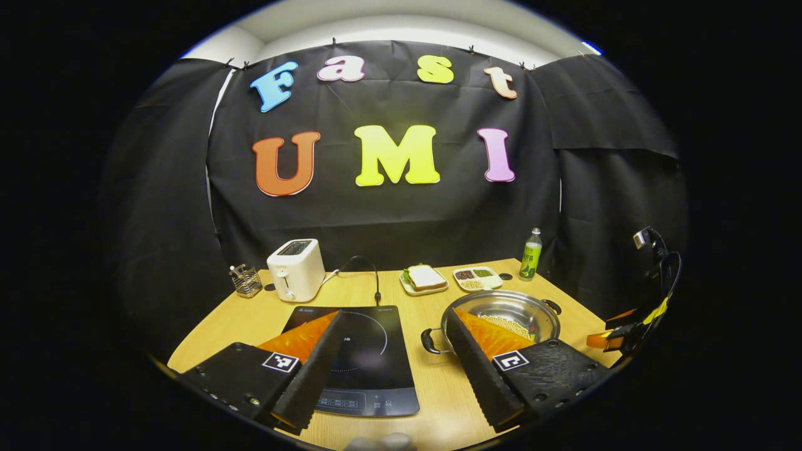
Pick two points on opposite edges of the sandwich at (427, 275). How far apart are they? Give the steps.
True size ≈ 10.7 cm
Endpoints: (406, 279), (440, 274)
Size in the image = √((440 - 406)² + (279 - 274)²) = 34 px
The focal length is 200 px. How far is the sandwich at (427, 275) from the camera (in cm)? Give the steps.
Depth = focal length · true size / size in the image = 200 · 10.7 / 34 = 62.9 cm
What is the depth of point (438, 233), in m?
0.809
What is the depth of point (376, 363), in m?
0.270
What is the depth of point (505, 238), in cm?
84.0
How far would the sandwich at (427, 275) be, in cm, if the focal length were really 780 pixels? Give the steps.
Depth = focal length · true size / size in the image = 780 · 10.7 / 34 = 245.5 cm
